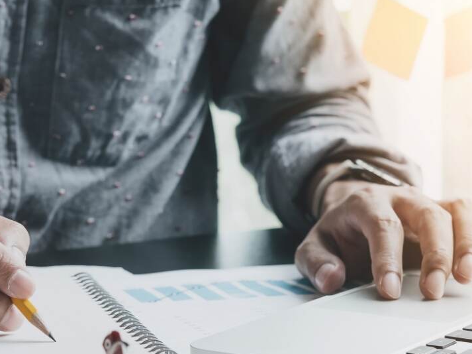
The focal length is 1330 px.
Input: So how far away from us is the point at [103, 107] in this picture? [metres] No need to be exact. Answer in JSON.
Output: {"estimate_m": 1.03}
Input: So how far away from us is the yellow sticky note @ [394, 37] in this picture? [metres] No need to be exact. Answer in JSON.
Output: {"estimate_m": 1.37}
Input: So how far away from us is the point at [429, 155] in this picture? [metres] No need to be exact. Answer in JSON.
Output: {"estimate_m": 1.42}
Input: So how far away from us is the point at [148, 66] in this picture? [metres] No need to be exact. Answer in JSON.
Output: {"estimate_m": 1.05}
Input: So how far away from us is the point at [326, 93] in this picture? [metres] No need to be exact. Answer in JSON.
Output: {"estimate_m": 1.08}
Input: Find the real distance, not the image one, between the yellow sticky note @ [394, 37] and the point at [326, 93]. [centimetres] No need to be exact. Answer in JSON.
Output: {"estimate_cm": 32}
